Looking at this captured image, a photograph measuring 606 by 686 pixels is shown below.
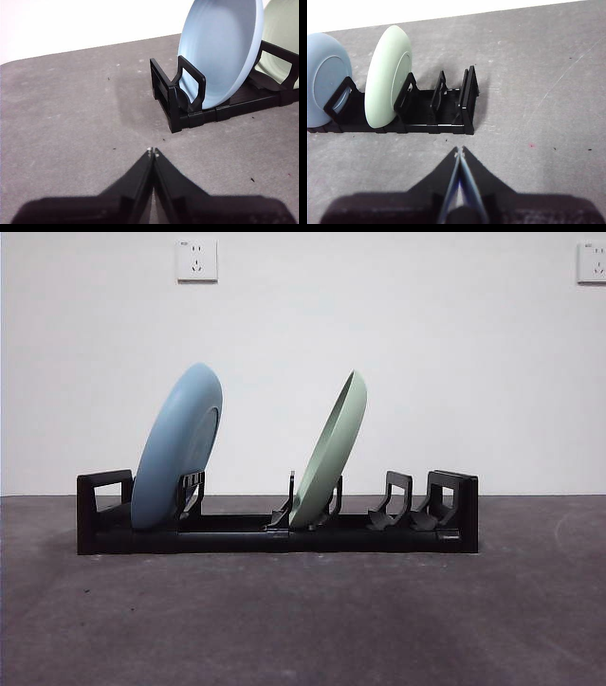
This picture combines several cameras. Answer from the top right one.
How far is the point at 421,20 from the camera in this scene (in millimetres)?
794

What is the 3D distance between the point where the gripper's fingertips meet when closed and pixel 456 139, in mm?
283

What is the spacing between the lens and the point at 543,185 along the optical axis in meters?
0.325

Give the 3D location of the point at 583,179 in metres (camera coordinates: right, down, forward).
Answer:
(0.187, 0.102, 0.319)

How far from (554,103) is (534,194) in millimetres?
402

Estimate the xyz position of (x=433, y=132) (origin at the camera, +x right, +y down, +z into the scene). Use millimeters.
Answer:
(-56, 44, 433)

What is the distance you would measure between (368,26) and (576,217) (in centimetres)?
96.8

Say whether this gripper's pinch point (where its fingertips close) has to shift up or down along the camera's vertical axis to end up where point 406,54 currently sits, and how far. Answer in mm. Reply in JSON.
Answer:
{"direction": "up", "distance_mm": 132}

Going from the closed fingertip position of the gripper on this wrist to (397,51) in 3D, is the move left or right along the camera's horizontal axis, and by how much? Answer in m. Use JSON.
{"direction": "left", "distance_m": 0.103}

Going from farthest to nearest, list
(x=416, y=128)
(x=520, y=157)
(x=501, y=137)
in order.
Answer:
1. (x=416, y=128)
2. (x=501, y=137)
3. (x=520, y=157)

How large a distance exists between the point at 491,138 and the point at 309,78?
0.353 m

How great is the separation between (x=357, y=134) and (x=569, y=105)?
17.78 inches

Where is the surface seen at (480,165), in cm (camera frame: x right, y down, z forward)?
(1.0, 2.6, 10.1)

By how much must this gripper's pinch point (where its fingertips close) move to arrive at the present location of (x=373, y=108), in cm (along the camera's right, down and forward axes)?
(-13.9, -3.0, 20.5)

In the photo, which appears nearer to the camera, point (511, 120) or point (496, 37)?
point (511, 120)

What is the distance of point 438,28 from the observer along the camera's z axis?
2.392 feet

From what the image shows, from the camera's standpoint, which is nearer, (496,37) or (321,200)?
(321,200)

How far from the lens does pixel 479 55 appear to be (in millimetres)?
581

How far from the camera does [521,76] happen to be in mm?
491

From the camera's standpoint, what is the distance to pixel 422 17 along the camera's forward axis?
79.8cm

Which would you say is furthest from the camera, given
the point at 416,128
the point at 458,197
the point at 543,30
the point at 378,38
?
the point at 378,38

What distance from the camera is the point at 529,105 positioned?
16.97 inches

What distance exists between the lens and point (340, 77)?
477mm

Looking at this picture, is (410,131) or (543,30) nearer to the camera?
(410,131)

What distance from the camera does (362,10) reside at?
32.15 inches

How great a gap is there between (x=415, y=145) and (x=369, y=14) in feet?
2.149

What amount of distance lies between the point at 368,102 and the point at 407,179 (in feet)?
0.500
